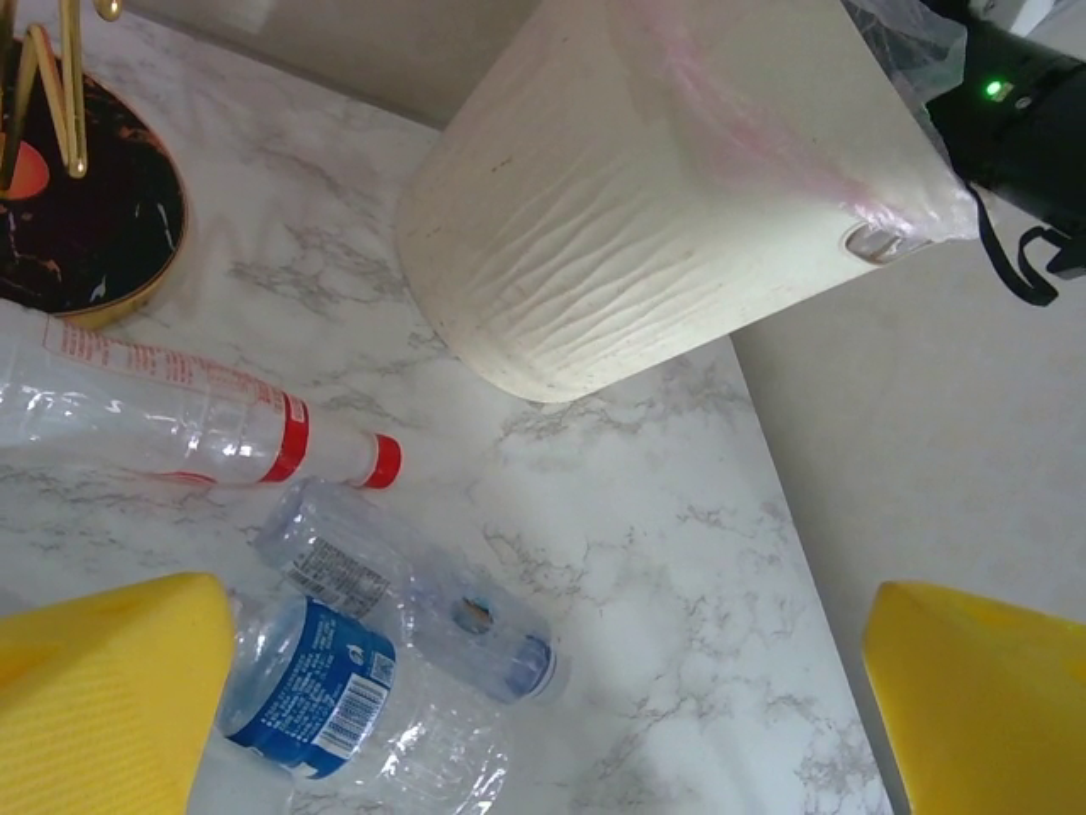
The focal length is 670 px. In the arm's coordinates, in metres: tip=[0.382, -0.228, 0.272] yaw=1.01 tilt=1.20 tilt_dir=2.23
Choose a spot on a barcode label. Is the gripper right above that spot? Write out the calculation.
Barcode label: pixel (348, 725)
Spot straight below the gripper: (113, 729)
Error right in the picture ≈ 0.072 m
Error up in the picture ≈ 0.004 m
Picture right, in the arm's axes = (cos(yaw), sin(yaw)) = (cos(1.01), sin(1.01)) = (0.532, 0.847)
Picture up, in the arm's axes = (-sin(yaw), cos(yaw)) = (-0.847, 0.532)
Move = error right * picture right + error up * picture up = 0.072 * (0.532, 0.847) + 0.004 * (-0.847, 0.532) = (0.035, 0.063) m
New position = tip + move = (0.382, -0.228) + (0.035, 0.063) = (0.417, -0.165) m
Length of the move = sqrt(0.035^2 + 0.063^2) = 0.072 m
Lined up (within 0.02 m)? 0.072 >= 0.02, so no
